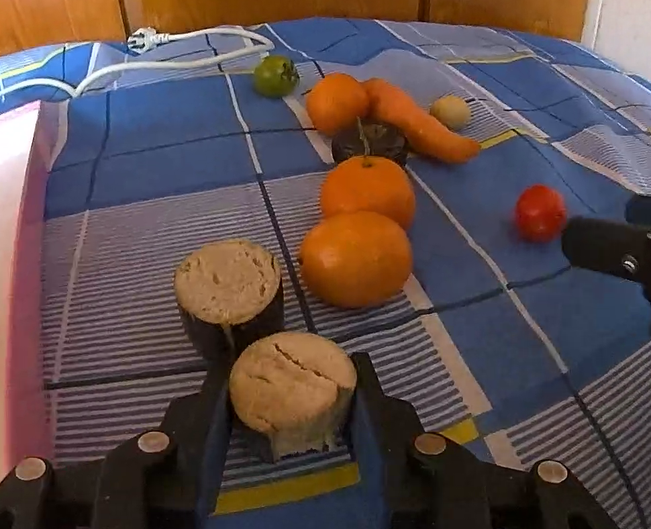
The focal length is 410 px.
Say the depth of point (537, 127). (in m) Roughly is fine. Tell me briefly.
The range from the camera to point (537, 127) is 0.27 m.
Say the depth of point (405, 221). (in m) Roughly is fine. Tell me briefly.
The range from the camera to point (405, 221) is 0.17 m.
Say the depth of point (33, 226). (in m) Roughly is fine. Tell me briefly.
The range from the camera to point (33, 226) is 0.15 m.
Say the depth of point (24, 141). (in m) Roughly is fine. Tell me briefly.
The range from the camera to point (24, 141) is 0.23 m.
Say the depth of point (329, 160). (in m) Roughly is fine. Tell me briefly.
The range from the camera to point (329, 160) is 0.22 m.
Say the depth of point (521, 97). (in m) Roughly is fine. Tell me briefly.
The range from the camera to point (521, 97) is 0.31 m.
